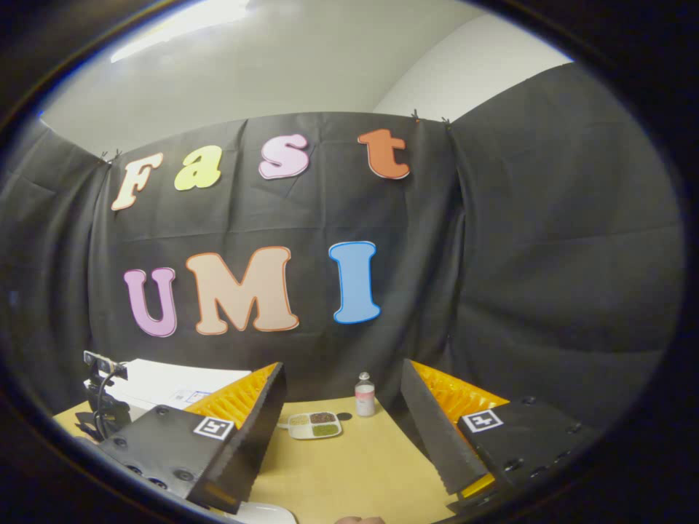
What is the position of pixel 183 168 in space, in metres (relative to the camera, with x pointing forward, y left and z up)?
(0.726, 0.687, 0.453)

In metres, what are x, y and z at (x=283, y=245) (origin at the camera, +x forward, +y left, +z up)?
(0.788, 0.228, 0.065)

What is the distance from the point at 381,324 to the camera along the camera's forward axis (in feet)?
2.76

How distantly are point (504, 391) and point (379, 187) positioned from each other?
1.01 m

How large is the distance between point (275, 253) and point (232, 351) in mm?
447

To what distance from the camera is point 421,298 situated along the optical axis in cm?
86.7

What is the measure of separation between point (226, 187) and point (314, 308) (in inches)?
24.22

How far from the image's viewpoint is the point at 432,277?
0.89 metres

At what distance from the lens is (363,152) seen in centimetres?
87.1

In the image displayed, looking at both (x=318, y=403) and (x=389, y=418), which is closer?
(x=389, y=418)

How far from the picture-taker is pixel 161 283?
679mm

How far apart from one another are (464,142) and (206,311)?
134.0 cm

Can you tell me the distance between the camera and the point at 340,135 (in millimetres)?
862

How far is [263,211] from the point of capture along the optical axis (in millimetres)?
786

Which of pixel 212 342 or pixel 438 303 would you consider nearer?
pixel 212 342

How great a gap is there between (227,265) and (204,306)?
0.20 meters

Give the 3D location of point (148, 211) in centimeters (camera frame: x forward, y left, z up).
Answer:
(67.9, 82.7, 24.6)

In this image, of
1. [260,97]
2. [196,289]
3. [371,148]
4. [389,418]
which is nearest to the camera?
[389,418]

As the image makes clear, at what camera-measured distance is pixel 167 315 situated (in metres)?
0.68

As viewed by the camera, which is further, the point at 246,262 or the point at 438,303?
the point at 438,303

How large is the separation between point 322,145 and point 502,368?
118.7cm

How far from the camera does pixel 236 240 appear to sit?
0.76m

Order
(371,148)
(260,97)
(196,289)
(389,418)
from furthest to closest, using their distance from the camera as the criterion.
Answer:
(260,97) > (371,148) > (196,289) > (389,418)
